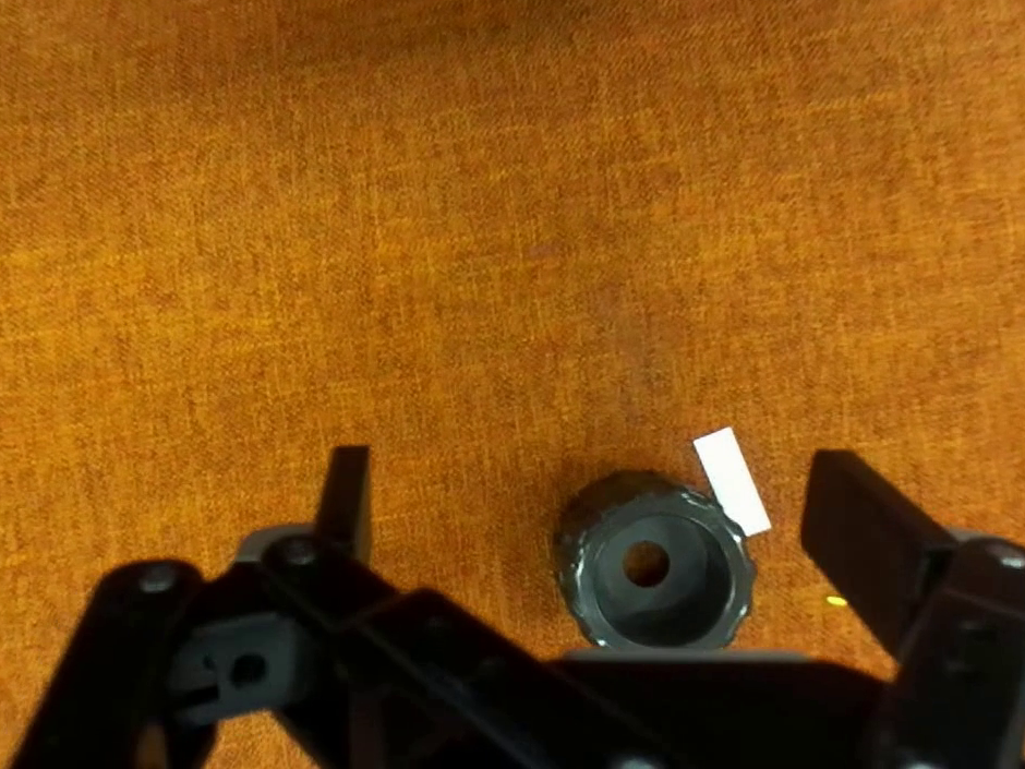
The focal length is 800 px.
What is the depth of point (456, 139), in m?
0.266
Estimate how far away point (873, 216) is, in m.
0.263
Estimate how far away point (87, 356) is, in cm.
26.8
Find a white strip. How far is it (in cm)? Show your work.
Position in the image: (718, 448)
Endpoints: (711, 434), (753, 534)
Apparent size = sqrt((753 - 711)^2 + (534 - 434)^2) = 108 px
Physical size ≈ 3.7 cm
Distance = focal length * physical size / apparent size = 800 * 3.7 / 108 = 27.4 cm
